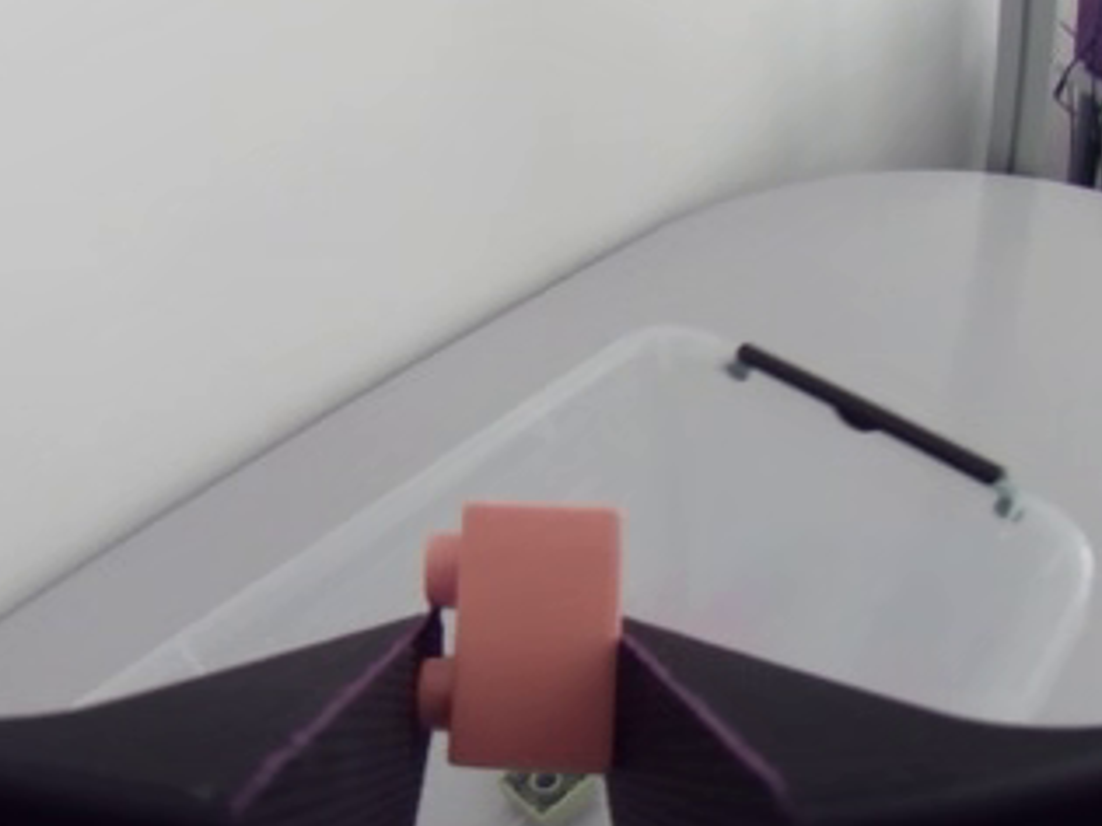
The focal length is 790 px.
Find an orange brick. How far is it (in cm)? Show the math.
Position in the image: (530, 638)
Edge pixels: (513, 772), (529, 506)
Size in the image = sqrt((529 - 513)^2 + (772 - 506)^2) = 266 px
Physical size: about 3.4 cm
Distance = focal length * physical size / size in the image = 790 * 3.4 / 266 = 10.1 cm
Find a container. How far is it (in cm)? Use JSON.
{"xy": [932, 551], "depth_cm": 24.0}
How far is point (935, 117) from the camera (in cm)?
106.8
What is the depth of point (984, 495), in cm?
21.5
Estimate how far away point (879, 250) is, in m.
0.652
